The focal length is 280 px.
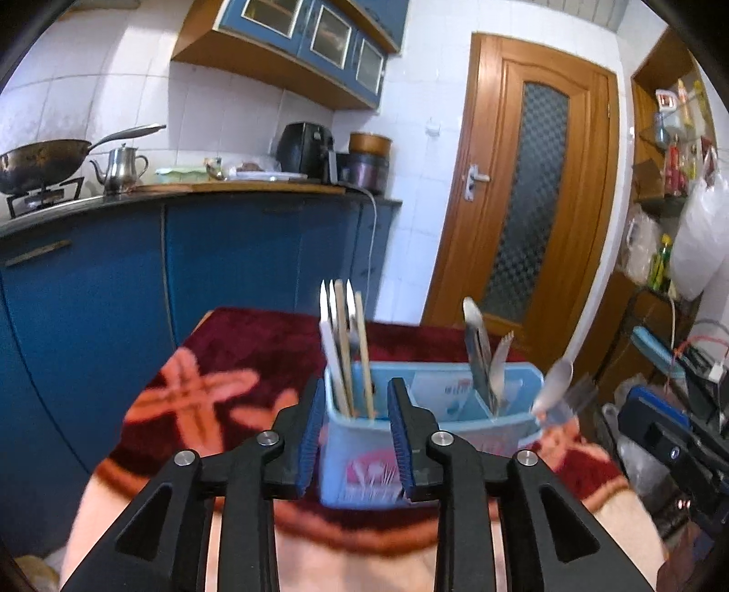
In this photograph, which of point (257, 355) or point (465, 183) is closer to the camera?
point (257, 355)

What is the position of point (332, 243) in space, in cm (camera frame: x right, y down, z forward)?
(-9.8, -26.1, 105.5)

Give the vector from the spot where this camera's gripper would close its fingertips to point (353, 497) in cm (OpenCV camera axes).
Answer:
(-0.3, 10.7, 5.1)

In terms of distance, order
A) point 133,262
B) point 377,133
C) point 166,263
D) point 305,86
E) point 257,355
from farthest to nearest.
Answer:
point 377,133
point 305,86
point 166,263
point 133,262
point 257,355

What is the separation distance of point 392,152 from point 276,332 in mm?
1357

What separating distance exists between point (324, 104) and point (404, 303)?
127.5cm

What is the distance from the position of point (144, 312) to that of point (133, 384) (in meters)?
0.18

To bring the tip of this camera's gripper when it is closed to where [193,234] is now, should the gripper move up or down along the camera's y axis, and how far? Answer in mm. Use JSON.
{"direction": "up", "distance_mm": 204}

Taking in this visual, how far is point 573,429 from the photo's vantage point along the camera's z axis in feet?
0.95

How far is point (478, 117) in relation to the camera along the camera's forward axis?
1021mm

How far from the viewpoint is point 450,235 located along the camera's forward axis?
1.30 meters

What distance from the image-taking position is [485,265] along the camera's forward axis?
4.189 ft

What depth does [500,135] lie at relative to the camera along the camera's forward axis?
101.7 cm

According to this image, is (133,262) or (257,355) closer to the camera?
(257,355)

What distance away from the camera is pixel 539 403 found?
21.3 cm

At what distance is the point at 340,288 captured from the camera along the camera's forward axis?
20.3 cm

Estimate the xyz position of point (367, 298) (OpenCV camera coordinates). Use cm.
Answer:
(4.9, -7.4, 155.6)

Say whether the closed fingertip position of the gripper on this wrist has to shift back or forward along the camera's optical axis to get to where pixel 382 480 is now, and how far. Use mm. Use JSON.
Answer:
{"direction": "forward", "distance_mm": 40}

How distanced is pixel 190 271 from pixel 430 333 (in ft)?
1.74

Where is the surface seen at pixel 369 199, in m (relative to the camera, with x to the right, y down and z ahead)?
(0.046, -0.481, 1.141)

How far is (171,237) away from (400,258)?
49.34 inches

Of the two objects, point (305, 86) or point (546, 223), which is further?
point (546, 223)

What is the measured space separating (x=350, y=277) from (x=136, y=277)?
94.8 cm

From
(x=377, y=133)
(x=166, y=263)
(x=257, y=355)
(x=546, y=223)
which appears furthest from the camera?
(x=377, y=133)

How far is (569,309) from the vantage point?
3.789 ft

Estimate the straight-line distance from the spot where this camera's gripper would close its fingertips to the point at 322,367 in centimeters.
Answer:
23.0

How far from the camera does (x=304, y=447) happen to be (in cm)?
7.8
